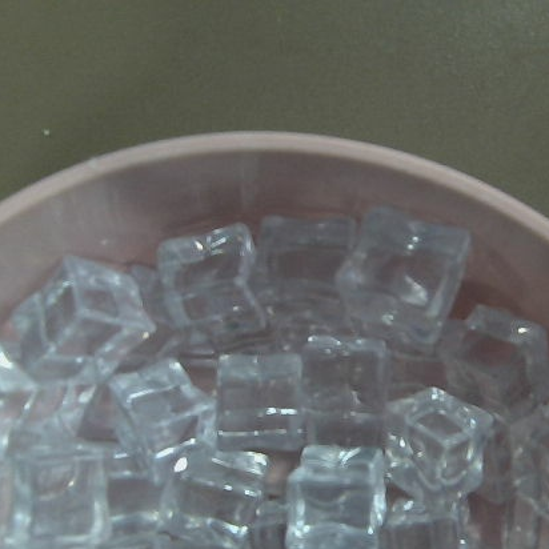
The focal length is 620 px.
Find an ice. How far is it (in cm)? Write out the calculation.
Location: (335, 492)
Opposite edges: (288, 499), (384, 501)
Size in pixels = sqrt((384 - 288)**2 + (501 - 499)**2) = 96 px
Actual size ~ 2.5 cm
Depth = focal length * actual size / size in pixels = 620 * 2.5 / 96 = 16.1 cm
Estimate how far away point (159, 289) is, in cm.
15.5
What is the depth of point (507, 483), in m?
0.17
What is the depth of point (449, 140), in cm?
21.2
